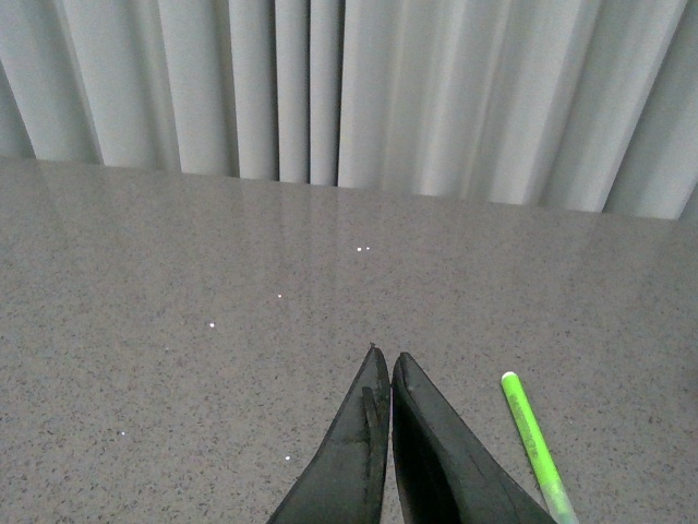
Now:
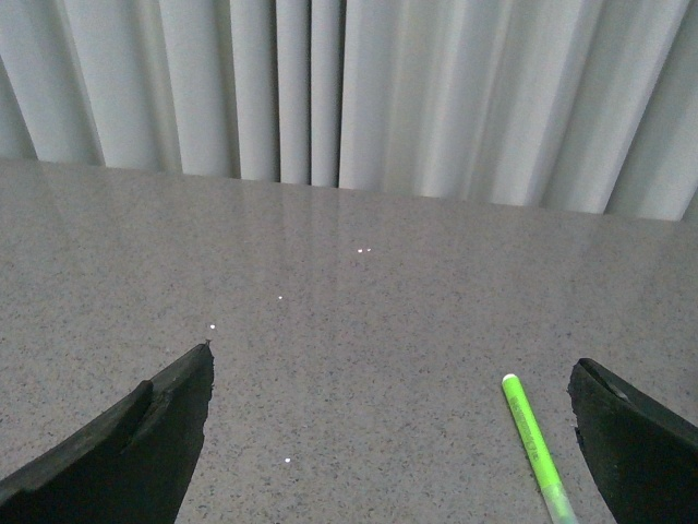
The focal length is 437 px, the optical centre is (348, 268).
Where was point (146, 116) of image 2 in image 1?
[145, 115]
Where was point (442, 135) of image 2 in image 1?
[441, 134]
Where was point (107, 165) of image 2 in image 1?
[105, 163]
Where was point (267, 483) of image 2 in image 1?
[267, 480]
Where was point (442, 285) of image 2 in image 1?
[441, 283]
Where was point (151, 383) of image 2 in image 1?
on the gripper
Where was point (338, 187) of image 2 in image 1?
[337, 185]
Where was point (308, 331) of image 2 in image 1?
[307, 329]
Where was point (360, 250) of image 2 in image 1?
[359, 249]
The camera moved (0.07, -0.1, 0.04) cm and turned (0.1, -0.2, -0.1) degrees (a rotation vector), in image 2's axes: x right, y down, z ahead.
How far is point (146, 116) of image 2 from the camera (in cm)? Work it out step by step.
Same point in image 1: (145, 115)
Lens distortion: small
With the camera's turn undone = (145, 115) rotated by (-0.1, 0.2, 0.1) degrees = (147, 116)
Parallax in x = 147 - 146 = 1 px, too small to triangulate
Depth ≈ 72.7 cm
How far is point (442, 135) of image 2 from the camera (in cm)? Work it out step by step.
Same point in image 1: (441, 134)
Lens distortion: small
With the camera's turn undone = (441, 134) rotated by (-0.1, 0.2, 0.1) degrees = (443, 135)
Parallax in x = 443 - 442 = 1 px, too small to triangulate
Depth ≈ 66.7 cm
